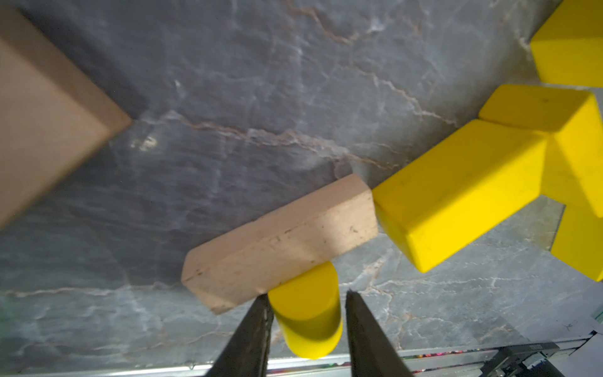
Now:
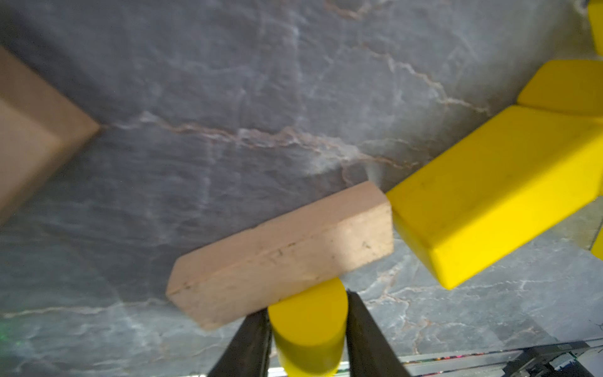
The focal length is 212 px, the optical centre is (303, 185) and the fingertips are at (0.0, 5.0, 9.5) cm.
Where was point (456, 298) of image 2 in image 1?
[434, 293]
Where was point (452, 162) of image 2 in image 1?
[426, 164]
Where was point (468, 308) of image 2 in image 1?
[445, 303]
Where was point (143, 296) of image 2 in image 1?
[150, 279]
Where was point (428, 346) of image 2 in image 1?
[410, 342]
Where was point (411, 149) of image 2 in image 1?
[392, 152]
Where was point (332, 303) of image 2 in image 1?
[325, 284]
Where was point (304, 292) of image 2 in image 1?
[301, 276]
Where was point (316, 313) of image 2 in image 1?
[309, 292]
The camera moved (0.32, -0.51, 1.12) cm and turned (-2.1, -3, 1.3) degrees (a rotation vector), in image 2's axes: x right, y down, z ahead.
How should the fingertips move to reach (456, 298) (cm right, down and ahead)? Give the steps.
Same point in image 1: (434, 293)
Lens distortion: small
With the camera's turn undone = (434, 293) rotated by (2.1, 3, -1.3) degrees = (450, 284)
Shift in y = 284 - 298 = -14 px
Pixels from centre = 284 - 185 = 99 px
Depth = (focal length * move down - pixels from centre * move ahead) / shift = (212 * (-0.51) - 99 * 1.12) / (-14) = (-108.12 - 110.88) / (-14) = -219 / (-14) = 15.6 cm
Right of the camera ≈ 11.2 cm
Down from the camera ≈ 7.8 cm
From the fingertips = (right, down, depth) - fingertips = (11.2, 7.8, 15.6) - (0.0, 5.0, 9.5) = (11.2, 2.8, 6.1) cm
Between the fingers? no
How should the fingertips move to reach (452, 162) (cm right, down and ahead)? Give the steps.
Same point in image 1: (426, 164)
Lens distortion: small
With the camera's turn undone = (426, 164) rotated by (2.1, 3, -1.3) degrees = (441, 152)
Shift in x = 441 - 452 = -11 px
Pixels from centre = 441 - 303 = 138 px
Depth = (focal length * move right - pixels from centre * move ahead) / shift = (212 * 0.32 - 138 * 1.12) / (-11) = (67.84 - 154.56) / (-11) = -86.72 / (-11) = 7.9 cm
Right of the camera = (x - centre x) * depth / focal length = (452 - 303) * 7.9 / 212 = 5.6 cm
Down from the camera = (y - centre y) * depth / focal length = (162 - 185) * 7.9 / 212 = -0.9 cm
From the fingertips = (right, down, depth) - fingertips = (5.6, -0.9, 7.9) - (0.0, 5.0, 9.5) = (5.6, -5.9, -1.6) cm
Between the fingers? no
